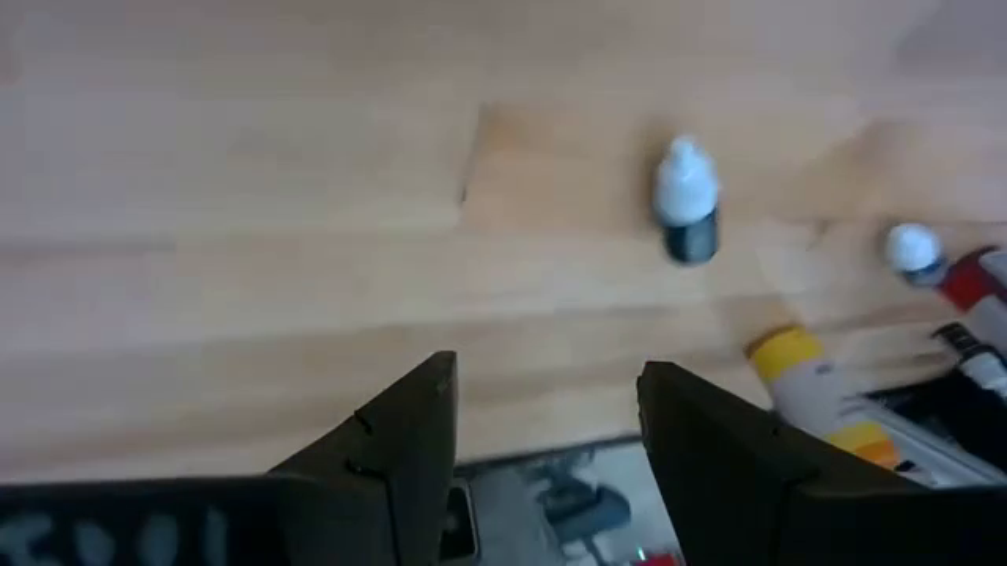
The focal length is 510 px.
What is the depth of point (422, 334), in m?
0.20
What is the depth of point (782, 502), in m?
0.06
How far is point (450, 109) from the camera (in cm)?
12.8
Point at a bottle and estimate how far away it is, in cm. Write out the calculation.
Pixel: (686, 189)
Edge pixels: (655, 200), (716, 200)
Apparent span = 716 - 655 = 61 px
Physical span ≈ 1.8 cm
Distance = focal length × physical span / apparent span = 510 × 1.8 / 61 = 15.0 cm
